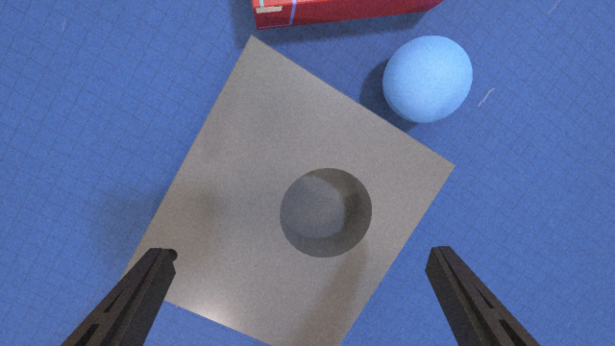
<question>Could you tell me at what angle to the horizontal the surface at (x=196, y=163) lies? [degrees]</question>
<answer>0</answer>
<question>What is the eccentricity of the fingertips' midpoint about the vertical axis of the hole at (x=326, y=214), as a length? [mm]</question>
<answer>16</answer>
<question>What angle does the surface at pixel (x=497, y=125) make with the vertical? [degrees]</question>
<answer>90</answer>
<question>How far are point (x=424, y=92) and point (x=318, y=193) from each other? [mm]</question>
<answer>72</answer>
